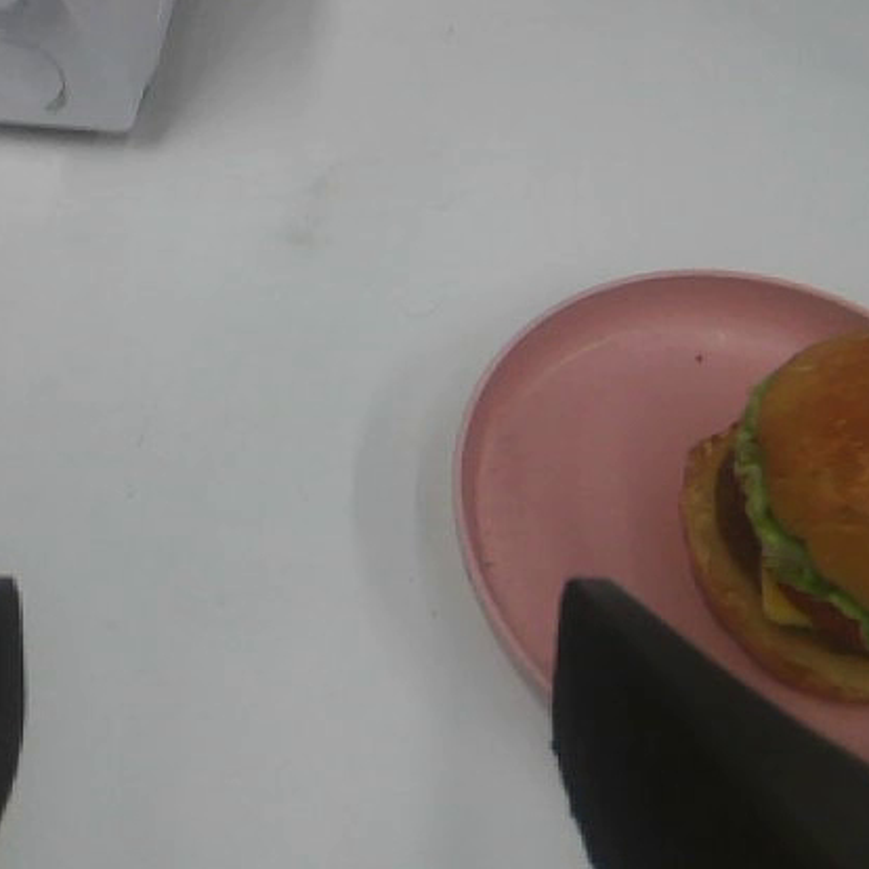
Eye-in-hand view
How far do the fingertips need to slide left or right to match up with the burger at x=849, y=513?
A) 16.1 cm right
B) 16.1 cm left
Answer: A) 16.1 cm right
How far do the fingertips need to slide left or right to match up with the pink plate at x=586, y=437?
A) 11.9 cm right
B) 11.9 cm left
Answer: A) 11.9 cm right
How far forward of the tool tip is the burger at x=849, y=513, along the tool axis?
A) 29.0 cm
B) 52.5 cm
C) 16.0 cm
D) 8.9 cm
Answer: C) 16.0 cm
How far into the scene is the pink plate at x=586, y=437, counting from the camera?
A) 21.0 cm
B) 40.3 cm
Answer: B) 40.3 cm
